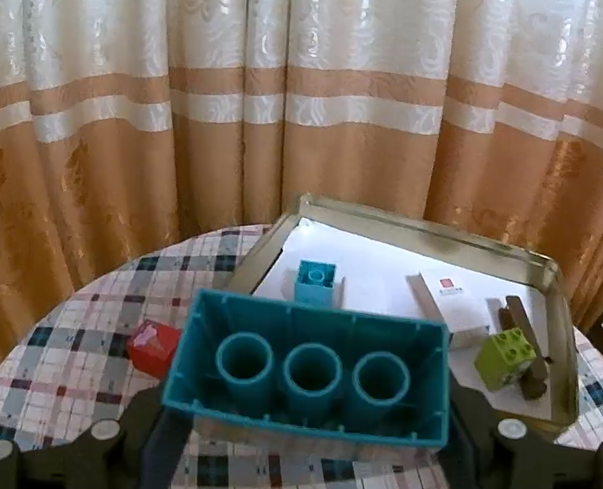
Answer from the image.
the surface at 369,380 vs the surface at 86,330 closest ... surface at 369,380
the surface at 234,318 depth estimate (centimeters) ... 9.6
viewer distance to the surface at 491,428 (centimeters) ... 7.2
